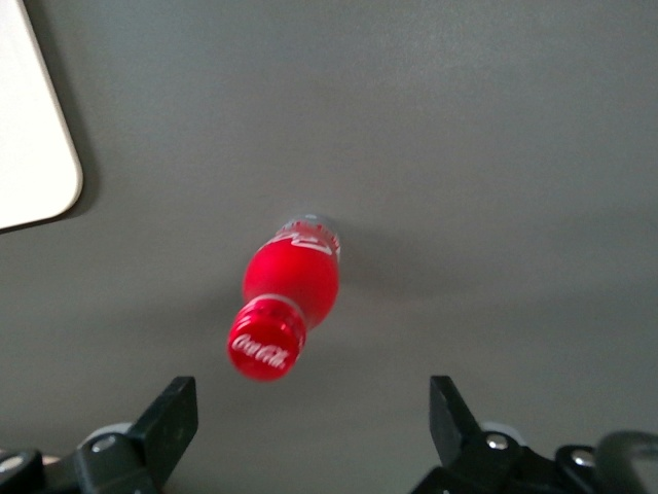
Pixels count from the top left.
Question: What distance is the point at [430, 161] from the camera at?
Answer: 12.0 in

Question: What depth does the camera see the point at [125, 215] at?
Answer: 12.3 in

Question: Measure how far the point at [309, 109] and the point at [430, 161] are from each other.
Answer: 3.9 in

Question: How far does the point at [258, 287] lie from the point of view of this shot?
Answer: 6.7 in

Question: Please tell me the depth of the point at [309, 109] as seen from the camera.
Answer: 11.7 in

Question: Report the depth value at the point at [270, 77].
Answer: 11.5 in

